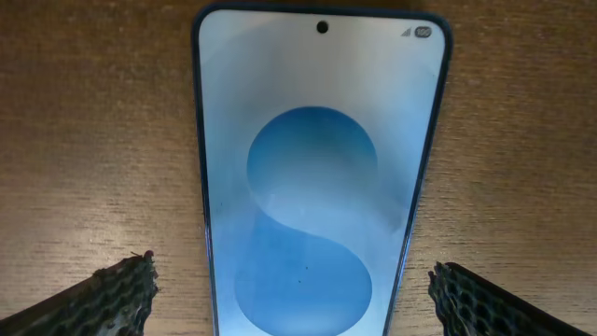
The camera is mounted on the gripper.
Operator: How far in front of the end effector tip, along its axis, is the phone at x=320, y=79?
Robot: about 2.7 cm
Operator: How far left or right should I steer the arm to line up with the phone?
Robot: right 0.7 cm
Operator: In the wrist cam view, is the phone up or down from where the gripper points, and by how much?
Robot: up 5.5 cm
